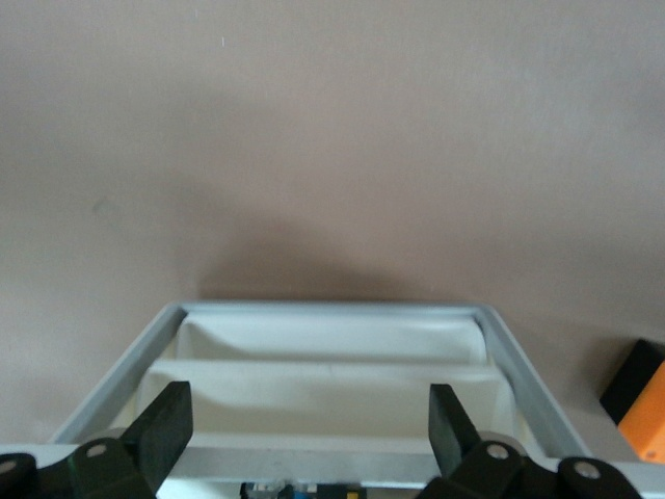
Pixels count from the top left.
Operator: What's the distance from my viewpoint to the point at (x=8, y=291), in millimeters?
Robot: 386 mm.
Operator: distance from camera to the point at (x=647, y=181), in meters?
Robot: 0.301 m.
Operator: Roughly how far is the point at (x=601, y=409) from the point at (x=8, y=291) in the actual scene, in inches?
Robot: 22.8 in.
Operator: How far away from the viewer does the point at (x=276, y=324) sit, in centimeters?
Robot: 34.5 cm.
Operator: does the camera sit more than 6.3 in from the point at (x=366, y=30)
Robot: Yes.
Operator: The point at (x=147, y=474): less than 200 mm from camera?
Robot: Yes.
